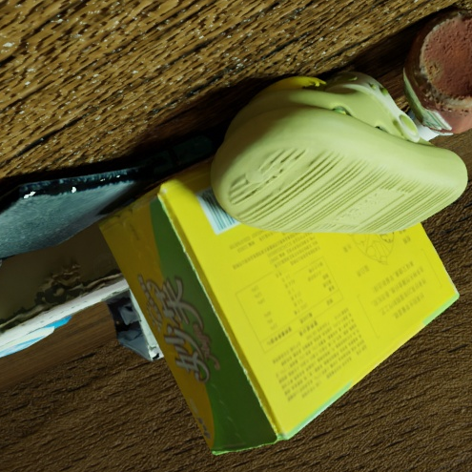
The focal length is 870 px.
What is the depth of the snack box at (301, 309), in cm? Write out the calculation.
Edge pixels: (163, 357), (424, 228)
True size ≈ 18.7 cm
Size in the image = sqrt((424 - 163)^2 + (357 - 228)^2) = 291 px
Distance from the camera = focal length * true size / size in the image = 870 * 18.7 / 291 = 55.9 cm
